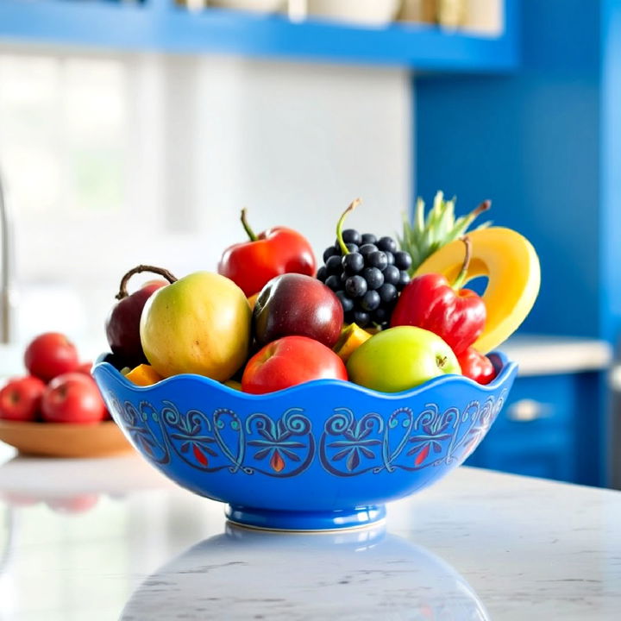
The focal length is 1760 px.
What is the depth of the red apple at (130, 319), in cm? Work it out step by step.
Opposite edges: (154, 280), (131, 368)
Physical size ≈ 7.2 cm
Size in pixels = √((154 − 131)² + (368 − 280)²) = 91 px
Depth = focal length × physical size / size in pixels = 1760 × 7.2 / 91 = 139.3 cm
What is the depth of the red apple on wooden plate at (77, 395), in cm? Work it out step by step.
Opposite edges: (40, 403), (105, 404)
Physical size ≈ 6.3 cm
Size in pixels = √((105 − 40)² + (404 − 403)²) = 65 px
Depth = focal length × physical size / size in pixels = 1760 × 6.3 / 65 = 170.6 cm
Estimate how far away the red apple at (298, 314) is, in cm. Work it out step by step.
Opposite edges: (253, 312), (343, 311)
Physical size ≈ 6.8 cm
Size in pixels = √((343 − 253)² + (312 − 311)²) = 90 px
Depth = focal length × physical size / size in pixels = 1760 × 6.8 / 90 = 133.0 cm
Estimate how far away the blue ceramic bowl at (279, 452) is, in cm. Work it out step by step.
Opposite edges: (95, 380), (516, 378)
Physical size ≈ 30.3 cm
Size in pixels = √((516 − 95)² + (380 − 378)²) = 421 px
Depth = focal length × physical size / size in pixels = 1760 × 30.3 / 421 = 126.7 cm
